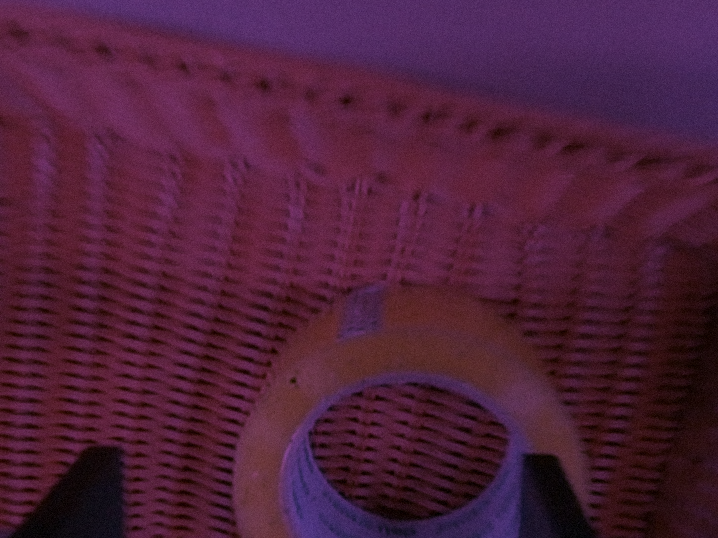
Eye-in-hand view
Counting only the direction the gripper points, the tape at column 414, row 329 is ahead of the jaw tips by 0.079 m.
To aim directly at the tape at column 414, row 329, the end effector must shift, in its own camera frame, up.
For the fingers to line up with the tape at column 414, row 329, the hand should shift 0.023 m right.
